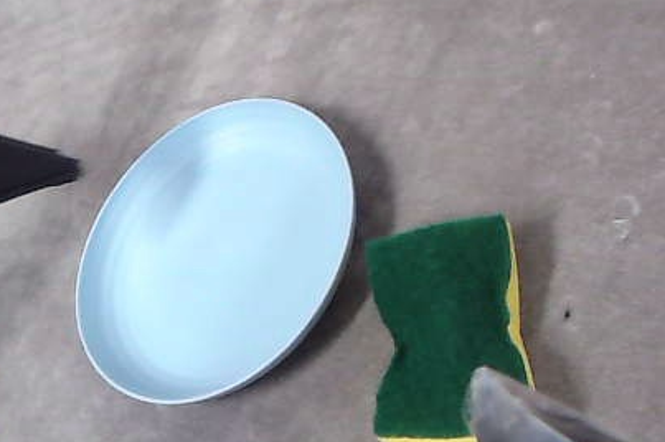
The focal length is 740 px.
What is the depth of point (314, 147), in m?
0.438
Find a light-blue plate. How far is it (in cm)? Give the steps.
Pixel: (213, 258)
Opposite edges: (98, 370), (333, 136)
Size in pixels = √((333 − 98)² + (370 − 136)²) = 332 px
Real size ≈ 19.5 cm
Distance from the camera = focal length × real size ÷ size in pixels = 740 × 19.5 ÷ 332 = 43.5 cm
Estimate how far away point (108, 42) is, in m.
0.654
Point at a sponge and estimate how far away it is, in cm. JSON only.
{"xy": [444, 286], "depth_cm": 33.3}
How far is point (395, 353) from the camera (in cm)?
34.5
